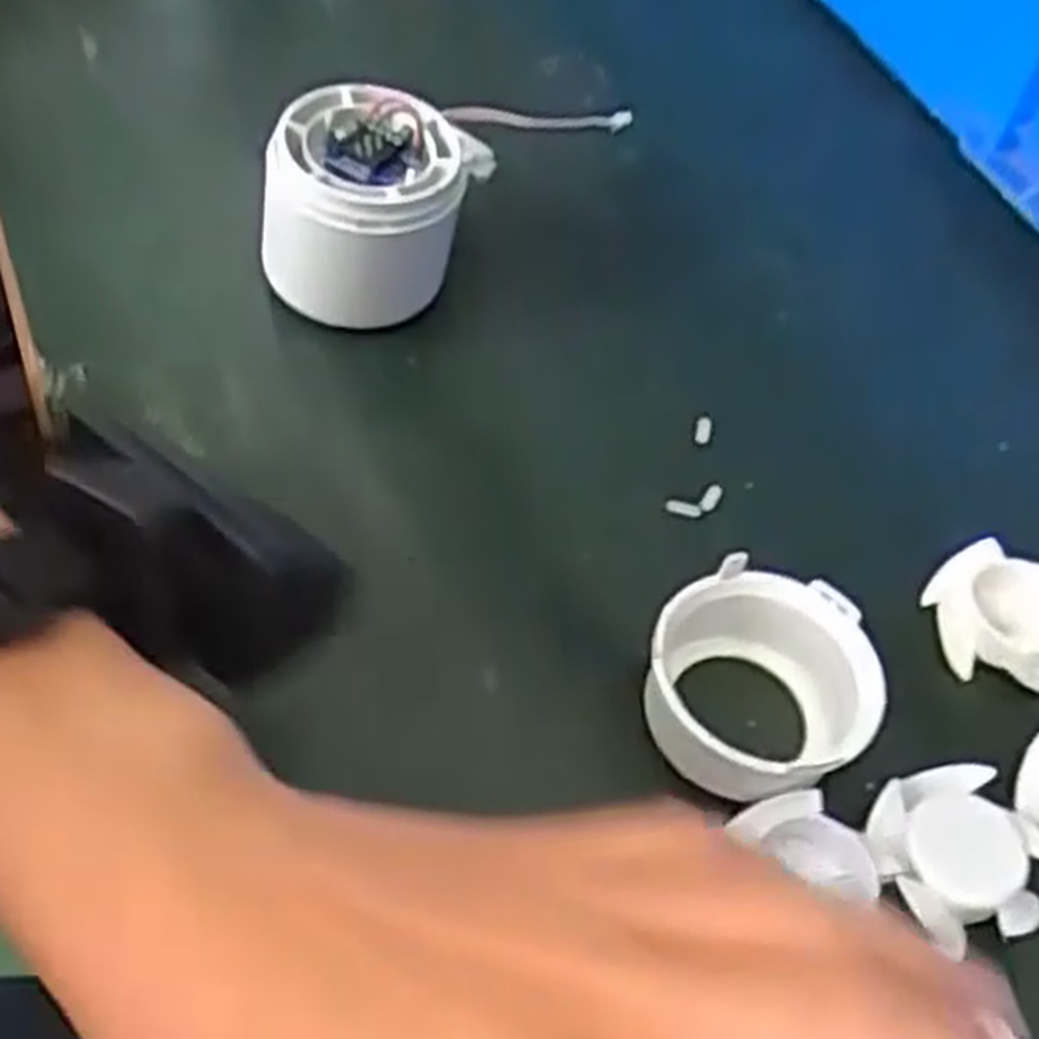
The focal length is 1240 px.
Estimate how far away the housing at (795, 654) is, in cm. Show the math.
Edges: (745, 552), (745, 802)
True span ≈ 6.1 cm
Apparent span = 802 - 552 = 250 px
Distance = focal length * true span / apparent span = 1240 * 6.1 / 250 = 30.3 cm
